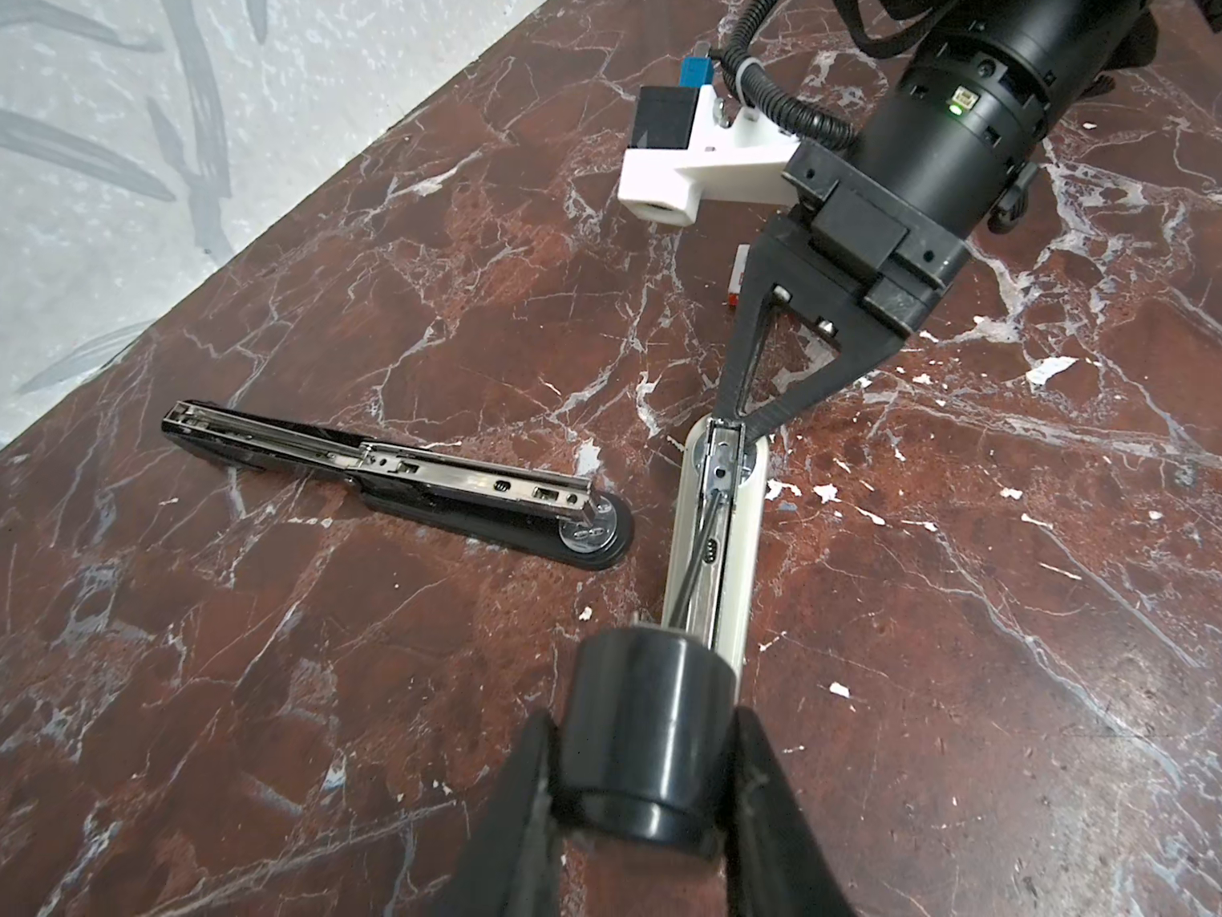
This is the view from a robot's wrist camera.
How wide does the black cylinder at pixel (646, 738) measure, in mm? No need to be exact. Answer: roughly 26 mm
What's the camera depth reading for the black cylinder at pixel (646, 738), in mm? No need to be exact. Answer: roughly 77 mm
